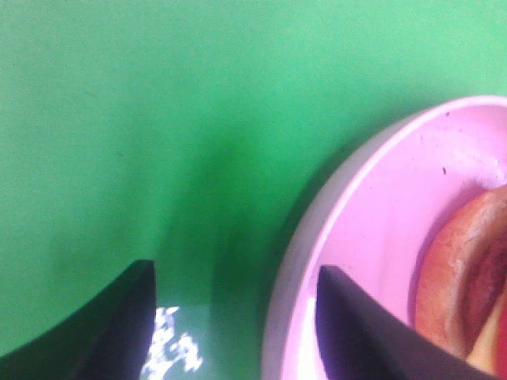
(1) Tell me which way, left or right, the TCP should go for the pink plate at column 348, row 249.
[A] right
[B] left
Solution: [A] right
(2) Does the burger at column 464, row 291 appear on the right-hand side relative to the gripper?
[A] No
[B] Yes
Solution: [B] Yes
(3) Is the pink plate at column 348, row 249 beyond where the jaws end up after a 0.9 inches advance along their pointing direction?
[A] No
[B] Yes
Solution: [B] Yes
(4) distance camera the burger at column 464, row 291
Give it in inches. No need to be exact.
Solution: 7 inches
